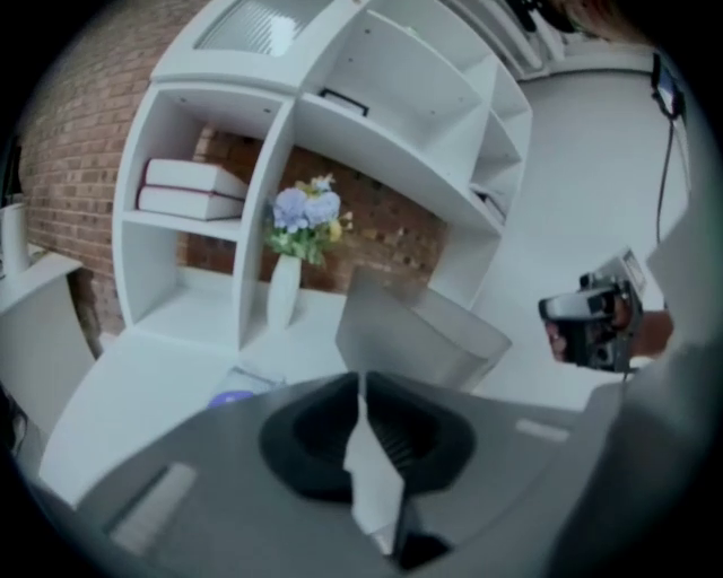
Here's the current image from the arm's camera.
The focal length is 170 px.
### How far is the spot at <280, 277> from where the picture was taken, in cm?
Around 37.7 centimetres

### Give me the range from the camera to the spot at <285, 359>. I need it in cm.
Around 35.4 centimetres

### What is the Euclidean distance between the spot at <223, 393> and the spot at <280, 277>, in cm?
Around 26.6 centimetres

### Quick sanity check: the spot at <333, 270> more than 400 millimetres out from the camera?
Yep

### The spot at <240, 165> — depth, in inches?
Around 15.0 inches

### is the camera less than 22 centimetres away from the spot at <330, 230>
Nope

